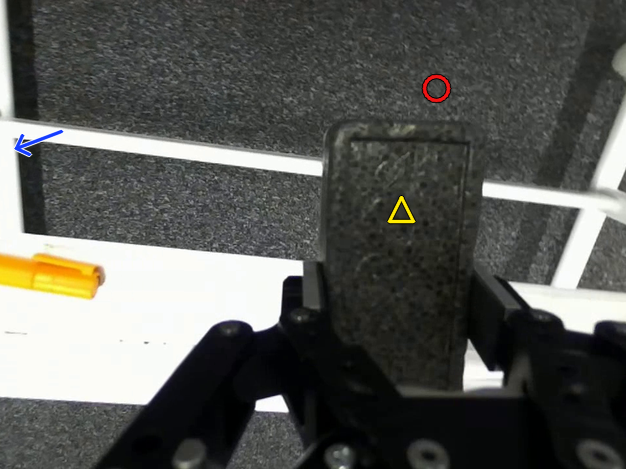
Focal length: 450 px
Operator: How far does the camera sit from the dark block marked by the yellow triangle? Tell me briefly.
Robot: 14.9 centimeters, roughly.
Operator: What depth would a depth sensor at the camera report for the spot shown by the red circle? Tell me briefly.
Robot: It's roughly 99.5 centimeters from the lens.
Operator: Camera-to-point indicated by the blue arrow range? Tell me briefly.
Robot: 87.3 centimeters.
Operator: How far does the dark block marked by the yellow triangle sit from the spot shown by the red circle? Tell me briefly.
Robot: Around 93.5 centimeters, point to point.
